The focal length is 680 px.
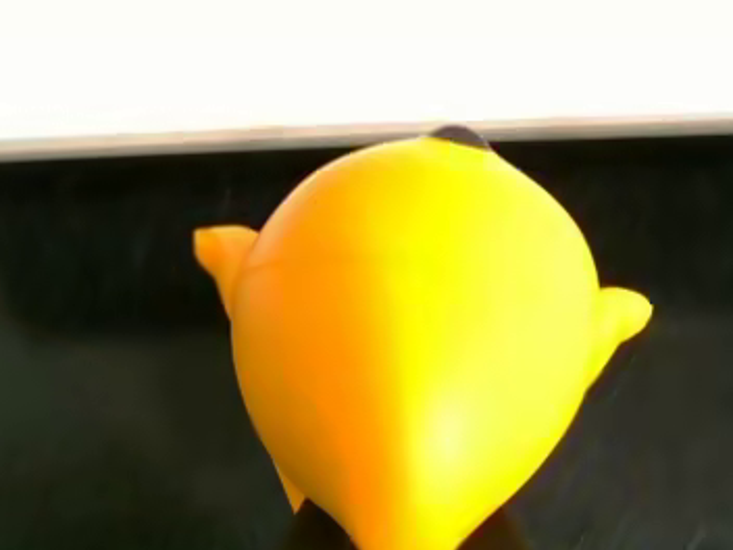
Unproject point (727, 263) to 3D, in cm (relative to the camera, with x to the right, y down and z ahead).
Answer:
(15.3, -0.5, 28.4)

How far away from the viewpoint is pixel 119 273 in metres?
0.30

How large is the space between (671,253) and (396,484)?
25.6 centimetres

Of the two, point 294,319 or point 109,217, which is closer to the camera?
point 294,319

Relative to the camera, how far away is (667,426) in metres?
0.25

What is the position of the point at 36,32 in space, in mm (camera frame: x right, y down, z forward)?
(-120, -88, 245)

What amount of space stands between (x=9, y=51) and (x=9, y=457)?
0.509 ft

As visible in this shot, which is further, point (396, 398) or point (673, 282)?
point (673, 282)

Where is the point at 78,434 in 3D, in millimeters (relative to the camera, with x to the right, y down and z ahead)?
(-115, 64, 268)

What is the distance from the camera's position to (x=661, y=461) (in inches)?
9.72

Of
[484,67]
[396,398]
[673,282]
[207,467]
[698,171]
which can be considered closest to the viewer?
[396,398]

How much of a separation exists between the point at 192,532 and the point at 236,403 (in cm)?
5.1

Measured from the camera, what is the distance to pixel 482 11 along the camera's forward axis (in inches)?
9.30

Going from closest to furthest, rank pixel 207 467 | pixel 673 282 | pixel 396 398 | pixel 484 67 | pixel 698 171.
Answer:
pixel 396 398, pixel 484 67, pixel 207 467, pixel 673 282, pixel 698 171

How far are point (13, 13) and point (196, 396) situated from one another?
16.1 centimetres

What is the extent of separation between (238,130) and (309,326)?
0.520ft

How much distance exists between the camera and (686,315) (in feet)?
0.90

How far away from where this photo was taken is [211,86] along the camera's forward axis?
22.6cm

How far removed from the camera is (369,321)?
0.238ft

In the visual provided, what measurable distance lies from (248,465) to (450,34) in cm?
17.4

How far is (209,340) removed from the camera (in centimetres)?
28.4

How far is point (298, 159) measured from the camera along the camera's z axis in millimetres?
322

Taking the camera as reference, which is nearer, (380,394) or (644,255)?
(380,394)
